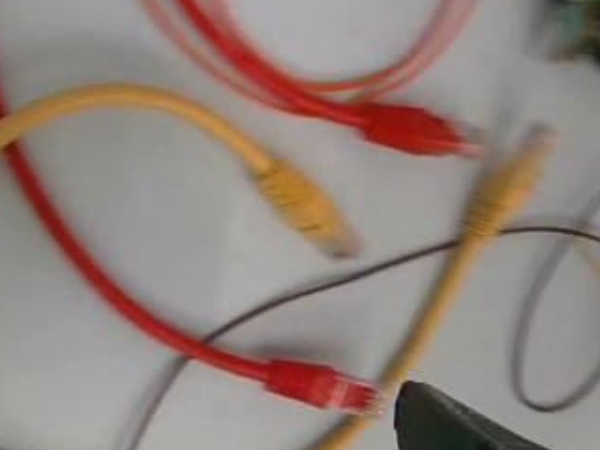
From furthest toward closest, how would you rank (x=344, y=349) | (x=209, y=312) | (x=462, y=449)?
(x=344, y=349) > (x=209, y=312) > (x=462, y=449)

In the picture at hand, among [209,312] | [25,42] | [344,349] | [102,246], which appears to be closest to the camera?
[25,42]

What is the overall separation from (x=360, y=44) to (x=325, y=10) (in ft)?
0.05

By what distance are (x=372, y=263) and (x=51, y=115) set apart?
0.12 meters

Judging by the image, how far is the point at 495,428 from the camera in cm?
11.9

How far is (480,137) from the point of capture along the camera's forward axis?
0.27 metres

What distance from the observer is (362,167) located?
24.7cm

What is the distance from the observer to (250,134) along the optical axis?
224 millimetres

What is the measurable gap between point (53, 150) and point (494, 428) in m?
0.13

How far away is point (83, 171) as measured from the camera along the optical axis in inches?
7.85

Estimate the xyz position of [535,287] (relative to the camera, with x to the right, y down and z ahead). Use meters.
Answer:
(0.091, 0.025, 0.301)

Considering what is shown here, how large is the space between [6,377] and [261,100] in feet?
0.36

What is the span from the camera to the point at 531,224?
0.956ft

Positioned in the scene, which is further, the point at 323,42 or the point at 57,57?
the point at 323,42

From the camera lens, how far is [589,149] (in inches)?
11.76

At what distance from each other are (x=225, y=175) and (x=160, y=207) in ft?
0.07

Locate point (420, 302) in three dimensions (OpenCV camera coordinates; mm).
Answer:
(43, 29, 272)

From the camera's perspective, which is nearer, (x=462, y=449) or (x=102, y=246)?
(x=462, y=449)

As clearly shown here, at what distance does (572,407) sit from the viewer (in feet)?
1.08

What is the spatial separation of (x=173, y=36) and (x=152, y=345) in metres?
0.09

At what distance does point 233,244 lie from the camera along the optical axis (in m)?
0.23

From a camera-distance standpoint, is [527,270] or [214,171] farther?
[527,270]

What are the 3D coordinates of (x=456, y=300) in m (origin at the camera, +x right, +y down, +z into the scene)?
(0.057, 0.029, 0.281)
